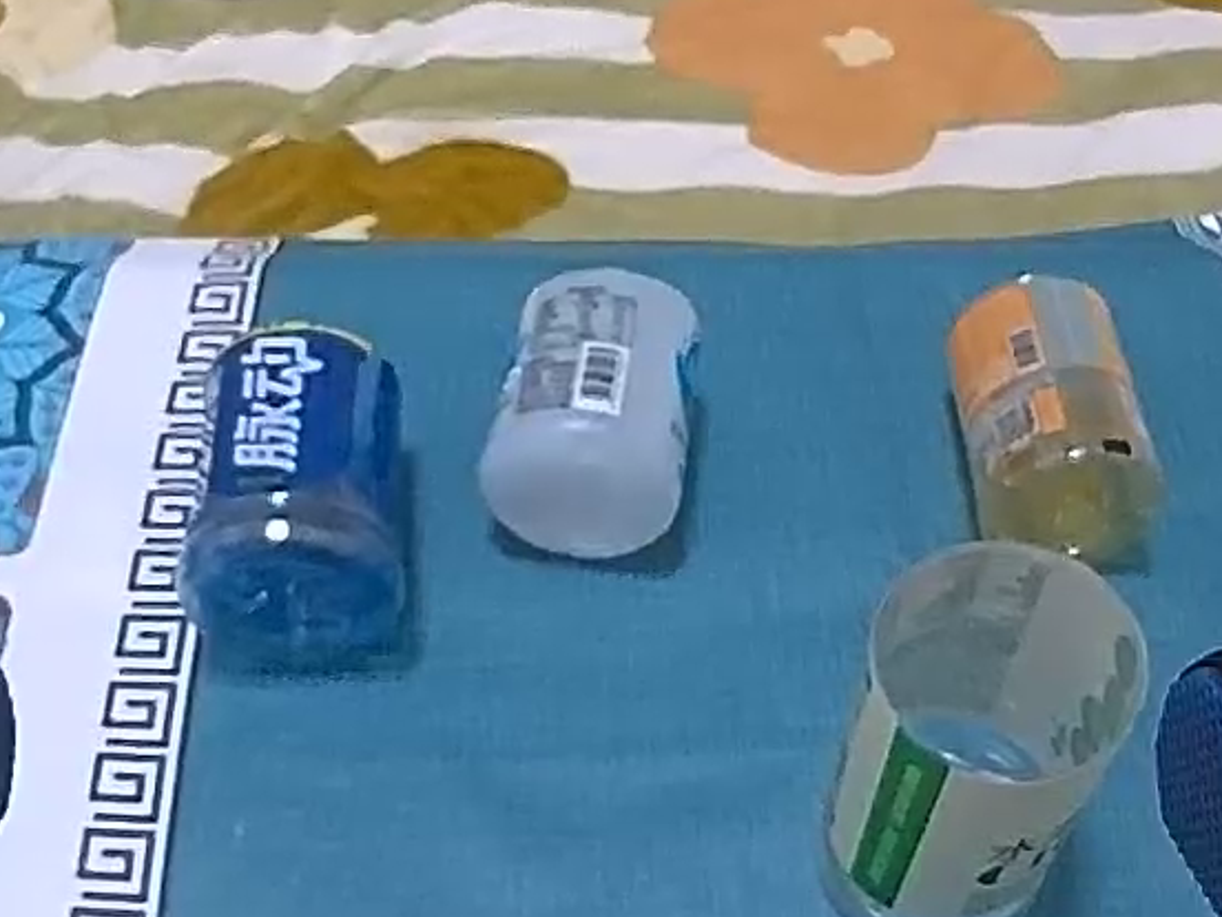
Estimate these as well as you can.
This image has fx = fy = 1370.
* **pixel of the yellow-orange cup:** (1052, 417)
* **range to the blue cup (millimeters):** 358
* **width across the pale grey cup seen at (589, 413) (millimeters):** 57
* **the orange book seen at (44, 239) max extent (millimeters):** No orange book visible
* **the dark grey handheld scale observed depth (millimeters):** Not visible
